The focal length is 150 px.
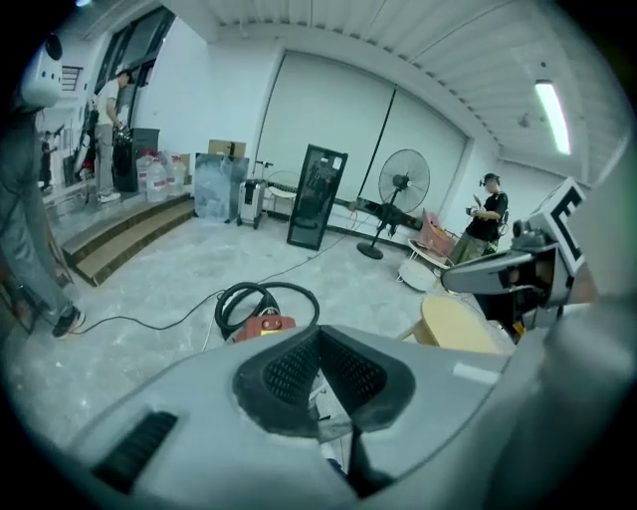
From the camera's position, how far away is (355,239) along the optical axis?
249.0cm

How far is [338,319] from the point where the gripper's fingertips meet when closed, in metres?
1.012

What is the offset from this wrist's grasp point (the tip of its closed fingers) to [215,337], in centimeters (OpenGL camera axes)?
(-56.1, -41.3, -53.9)

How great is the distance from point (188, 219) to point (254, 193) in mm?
957

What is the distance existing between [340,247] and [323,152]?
1.202 meters

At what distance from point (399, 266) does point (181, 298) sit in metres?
2.456

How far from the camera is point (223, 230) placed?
1574 mm

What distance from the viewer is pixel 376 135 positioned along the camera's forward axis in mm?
1970

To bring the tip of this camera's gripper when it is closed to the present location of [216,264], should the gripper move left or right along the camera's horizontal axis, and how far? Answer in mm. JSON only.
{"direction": "left", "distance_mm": 853}

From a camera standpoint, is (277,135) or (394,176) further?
(277,135)

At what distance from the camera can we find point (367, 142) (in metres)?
2.034

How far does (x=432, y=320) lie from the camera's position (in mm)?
548

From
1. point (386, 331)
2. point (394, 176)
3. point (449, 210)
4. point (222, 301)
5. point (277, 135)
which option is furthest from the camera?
point (449, 210)

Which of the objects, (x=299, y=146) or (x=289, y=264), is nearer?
(x=289, y=264)

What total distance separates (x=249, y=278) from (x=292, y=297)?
0.369m

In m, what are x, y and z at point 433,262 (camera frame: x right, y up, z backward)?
(1.167, -0.118, -1.300)

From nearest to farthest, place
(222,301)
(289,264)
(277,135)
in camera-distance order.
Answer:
(222,301)
(289,264)
(277,135)

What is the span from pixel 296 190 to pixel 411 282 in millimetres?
2115

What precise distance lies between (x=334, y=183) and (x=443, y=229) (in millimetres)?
2667

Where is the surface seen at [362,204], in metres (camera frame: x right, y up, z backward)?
(0.801, 0.831, -2.572)

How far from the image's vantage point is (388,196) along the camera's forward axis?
1.816 meters

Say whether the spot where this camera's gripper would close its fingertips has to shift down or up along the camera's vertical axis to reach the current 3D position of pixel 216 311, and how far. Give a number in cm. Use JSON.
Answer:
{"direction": "down", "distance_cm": 23.7}

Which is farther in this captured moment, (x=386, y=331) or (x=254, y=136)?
(x=254, y=136)

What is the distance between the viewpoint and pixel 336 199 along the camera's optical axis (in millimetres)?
2501

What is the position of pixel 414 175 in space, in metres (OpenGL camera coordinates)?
(1.225, 0.956, -1.599)

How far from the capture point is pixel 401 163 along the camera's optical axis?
1.553 metres

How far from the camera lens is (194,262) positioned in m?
1.036
